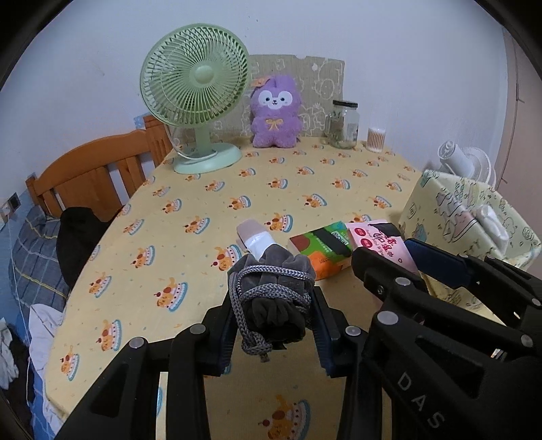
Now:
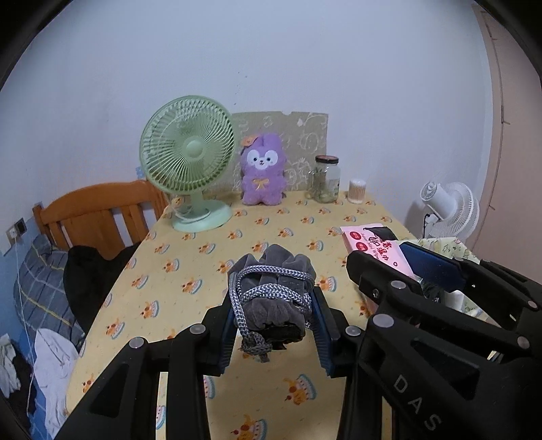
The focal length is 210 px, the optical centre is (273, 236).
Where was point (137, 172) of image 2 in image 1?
[135, 122]
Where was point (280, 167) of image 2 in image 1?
[295, 109]
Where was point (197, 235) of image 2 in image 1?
[202, 175]
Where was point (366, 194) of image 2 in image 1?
[384, 144]
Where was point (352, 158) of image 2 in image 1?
[370, 108]
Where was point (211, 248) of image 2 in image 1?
[219, 186]
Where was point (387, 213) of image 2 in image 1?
[407, 163]
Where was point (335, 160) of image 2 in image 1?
[354, 104]
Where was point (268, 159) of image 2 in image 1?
[282, 99]
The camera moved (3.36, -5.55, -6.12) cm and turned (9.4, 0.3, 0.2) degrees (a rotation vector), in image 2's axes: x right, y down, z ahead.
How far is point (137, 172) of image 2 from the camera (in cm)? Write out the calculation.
In image 1: (135, 122)
Lens distortion: too large to triangulate
Depth ≈ 61.1 cm
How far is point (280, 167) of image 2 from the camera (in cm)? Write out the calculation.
In image 1: (295, 109)
Lens distortion: too large to triangulate
Depth ≈ 59.3 cm
